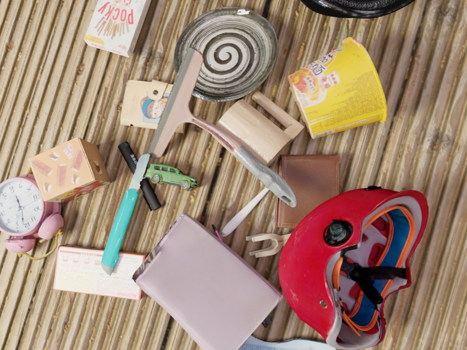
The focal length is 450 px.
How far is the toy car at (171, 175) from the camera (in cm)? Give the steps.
Opposite edges: (145, 172), (197, 183)
True size across the line of sight ≈ 9.1 cm
Apparent size = √((197 − 145)² + (183 − 172)²) = 53 px
Depth = focal length × true size ÷ apparent size = 450 × 9.1 ÷ 53 = 77.3 cm
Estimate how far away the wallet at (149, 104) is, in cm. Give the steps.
Opposite edges: (153, 79), (141, 127)
True size across the line of sight ≈ 8.7 cm
Apparent size = √((153 − 141)² + (127 − 79)²) = 49 px
Depth = focal length × true size ÷ apparent size = 450 × 8.7 ÷ 49 = 79.9 cm
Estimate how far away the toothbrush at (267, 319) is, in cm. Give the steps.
Opposite edges: (214, 225), (268, 327)
True size across the line of sight ≈ 19.1 cm
Apparent size = √((268 − 214)² + (327 − 225)²) = 115 px
Depth = focal length × true size ÷ apparent size = 450 × 19.1 ÷ 115 = 74.7 cm
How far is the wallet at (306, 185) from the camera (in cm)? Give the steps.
Opposite edges: (294, 154), (294, 228)
True size across the line of sight ≈ 11.9 cm
Apparent size = 228 − 154 = 74 px
Depth = focal length × true size ÷ apparent size = 450 × 11.9 ÷ 74 = 72.4 cm
